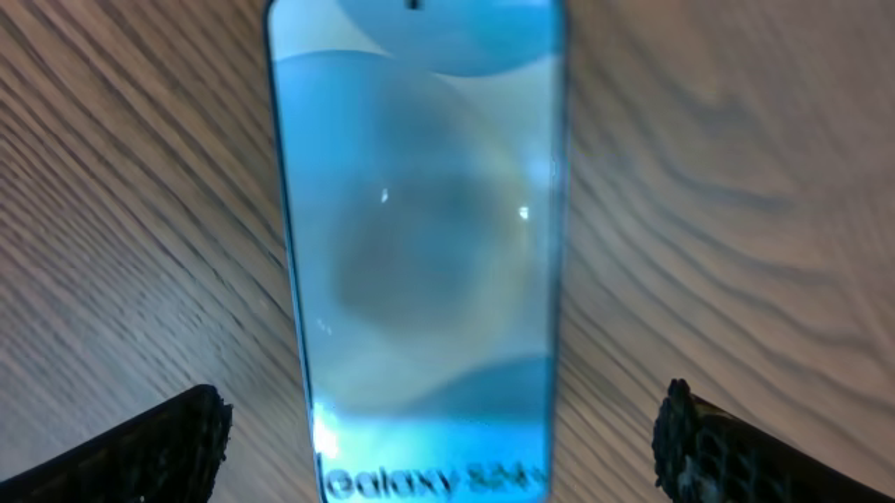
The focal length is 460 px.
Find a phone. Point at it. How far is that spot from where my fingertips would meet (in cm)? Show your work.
Where the fingertips would meet: pixel (444, 413), depth ≈ 9.5 cm
Phone: pixel (417, 83), depth ≈ 11.8 cm
Forward = object depth - fingertip depth = 11.8 - 9.5 = 2.3 cm
Right of the fingertips ≈ -0.7 cm
Down from the fingertips ≈ -7.8 cm
Total distance = √(forward² + right² + down²) = √(2.3² + (-0.7)² + (-7.8)²) = 8.2 cm
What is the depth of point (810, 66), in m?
0.13
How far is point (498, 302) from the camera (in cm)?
13.3
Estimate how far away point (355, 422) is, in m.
0.14
